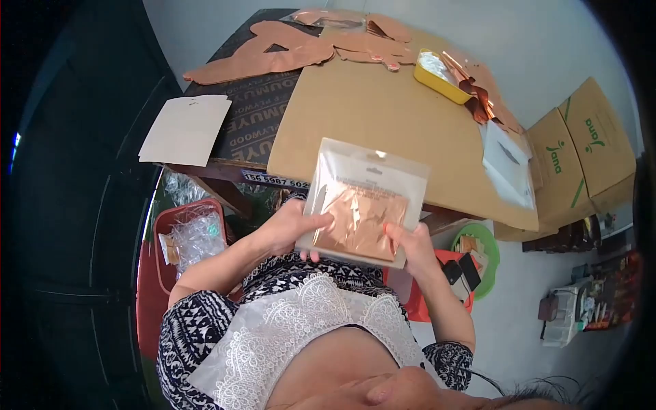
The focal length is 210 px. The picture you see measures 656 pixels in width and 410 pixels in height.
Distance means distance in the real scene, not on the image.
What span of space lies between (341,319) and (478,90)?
0.663 metres

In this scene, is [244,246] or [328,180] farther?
[328,180]

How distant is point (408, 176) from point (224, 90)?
469 mm

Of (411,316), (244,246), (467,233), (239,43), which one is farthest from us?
(467,233)

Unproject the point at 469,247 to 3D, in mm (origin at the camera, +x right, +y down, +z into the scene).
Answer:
(912, 289, 1151)

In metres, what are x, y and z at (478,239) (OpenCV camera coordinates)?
(1.020, 0.248, 1.177)

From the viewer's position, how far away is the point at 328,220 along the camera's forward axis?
1.052 feet

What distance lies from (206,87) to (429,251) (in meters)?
0.638

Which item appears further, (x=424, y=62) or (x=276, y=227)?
(x=424, y=62)

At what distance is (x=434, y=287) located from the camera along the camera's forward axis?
0.319m

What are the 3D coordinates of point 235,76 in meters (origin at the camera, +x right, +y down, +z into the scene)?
(-0.248, -0.332, 0.429)

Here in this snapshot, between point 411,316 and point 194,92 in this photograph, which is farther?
point 411,316

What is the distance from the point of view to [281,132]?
1.238 ft

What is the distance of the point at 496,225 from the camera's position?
1322 mm

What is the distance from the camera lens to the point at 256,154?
1.211 feet

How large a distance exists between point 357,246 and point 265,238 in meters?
0.147

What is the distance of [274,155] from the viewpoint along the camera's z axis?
36.5 cm

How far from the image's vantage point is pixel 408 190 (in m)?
0.342

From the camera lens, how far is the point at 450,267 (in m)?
0.671

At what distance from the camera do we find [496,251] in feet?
3.629

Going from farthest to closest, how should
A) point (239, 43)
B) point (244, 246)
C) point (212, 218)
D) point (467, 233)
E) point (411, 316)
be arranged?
point (467, 233) → point (212, 218) → point (411, 316) → point (239, 43) → point (244, 246)

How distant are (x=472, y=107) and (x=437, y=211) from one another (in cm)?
39.8

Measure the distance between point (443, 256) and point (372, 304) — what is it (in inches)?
22.77
